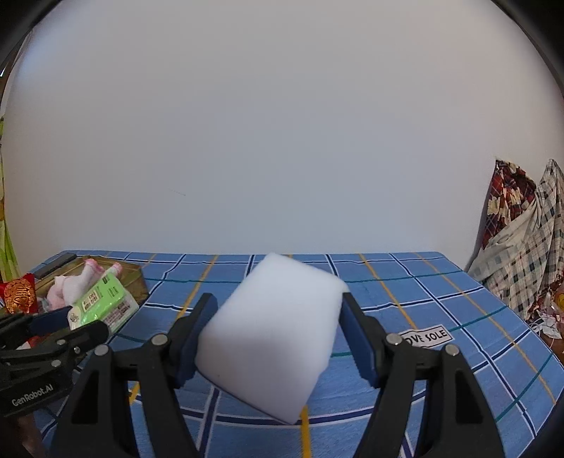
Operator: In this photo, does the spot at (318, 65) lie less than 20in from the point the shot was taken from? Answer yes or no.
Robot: Yes.
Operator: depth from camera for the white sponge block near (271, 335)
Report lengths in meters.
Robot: 0.085m.
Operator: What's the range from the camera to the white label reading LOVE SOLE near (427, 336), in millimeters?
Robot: 184mm.
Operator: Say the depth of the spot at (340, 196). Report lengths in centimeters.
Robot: 41.3cm.
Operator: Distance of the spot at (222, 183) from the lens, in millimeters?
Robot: 419mm.
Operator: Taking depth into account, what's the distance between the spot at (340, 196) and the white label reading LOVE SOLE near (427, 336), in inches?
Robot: 12.1in.
